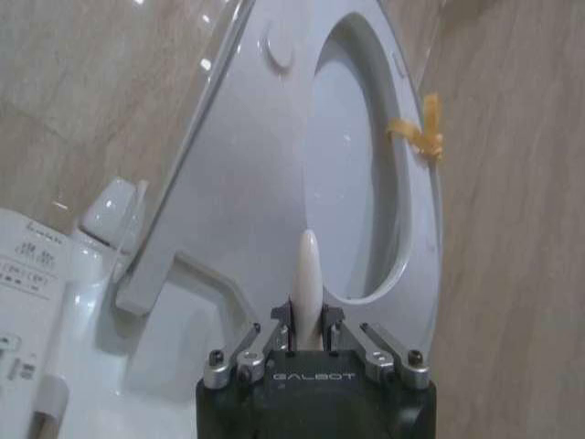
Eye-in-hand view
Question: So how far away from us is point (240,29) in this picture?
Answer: 0.232 m

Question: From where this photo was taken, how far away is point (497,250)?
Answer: 0.682 m

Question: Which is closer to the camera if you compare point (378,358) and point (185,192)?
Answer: Point (378,358)

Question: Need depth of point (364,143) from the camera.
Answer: 0.465 m

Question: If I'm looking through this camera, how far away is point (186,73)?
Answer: 0.532 m

